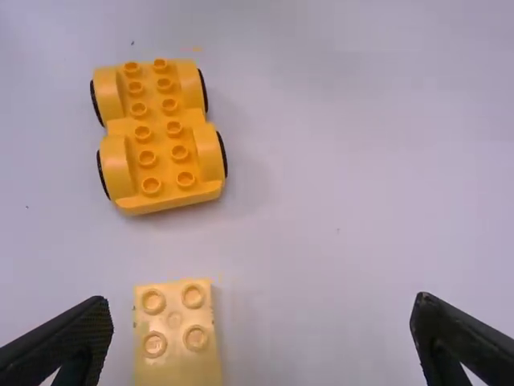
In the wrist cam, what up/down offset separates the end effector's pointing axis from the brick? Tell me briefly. Target offset 1.3 inches down.
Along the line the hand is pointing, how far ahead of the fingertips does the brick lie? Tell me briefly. 0.7 inches or so.
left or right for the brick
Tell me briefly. Left, as far as I can tell.
